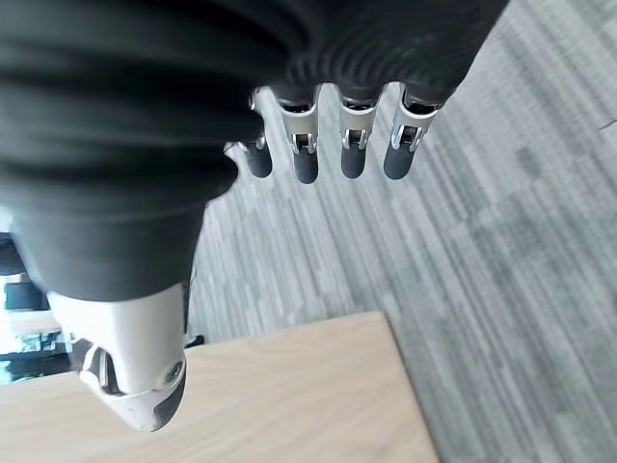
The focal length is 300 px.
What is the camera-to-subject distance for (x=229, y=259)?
1.29 metres

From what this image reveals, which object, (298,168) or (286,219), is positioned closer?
(298,168)

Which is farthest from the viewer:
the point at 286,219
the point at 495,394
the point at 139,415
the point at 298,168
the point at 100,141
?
the point at 286,219

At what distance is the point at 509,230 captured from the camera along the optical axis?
1.907 feet

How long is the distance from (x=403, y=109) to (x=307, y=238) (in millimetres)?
845

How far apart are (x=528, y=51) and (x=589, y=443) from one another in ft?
2.29

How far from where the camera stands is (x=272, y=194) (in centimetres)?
109.7

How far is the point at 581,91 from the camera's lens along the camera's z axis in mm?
515

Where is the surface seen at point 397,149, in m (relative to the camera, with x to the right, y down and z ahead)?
(0.053, -0.048, 0.155)

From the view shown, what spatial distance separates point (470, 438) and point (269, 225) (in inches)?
31.88

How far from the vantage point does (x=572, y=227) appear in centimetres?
51.7

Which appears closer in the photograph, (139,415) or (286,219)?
(139,415)

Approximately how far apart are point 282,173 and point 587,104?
0.77 meters

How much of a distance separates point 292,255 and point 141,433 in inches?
27.69

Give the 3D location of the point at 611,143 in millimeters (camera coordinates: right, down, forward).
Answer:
(519, -163, 486)

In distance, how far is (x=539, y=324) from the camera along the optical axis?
54.3cm

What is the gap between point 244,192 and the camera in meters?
1.22

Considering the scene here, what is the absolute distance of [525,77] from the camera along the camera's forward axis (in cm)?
57.4

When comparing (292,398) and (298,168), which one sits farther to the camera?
(292,398)

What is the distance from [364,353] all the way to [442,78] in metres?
0.66

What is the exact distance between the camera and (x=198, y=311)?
1476 millimetres

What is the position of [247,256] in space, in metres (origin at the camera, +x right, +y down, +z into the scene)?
(-0.180, 0.048, 1.197)

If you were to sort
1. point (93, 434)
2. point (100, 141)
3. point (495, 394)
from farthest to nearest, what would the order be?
point (495, 394) → point (93, 434) → point (100, 141)
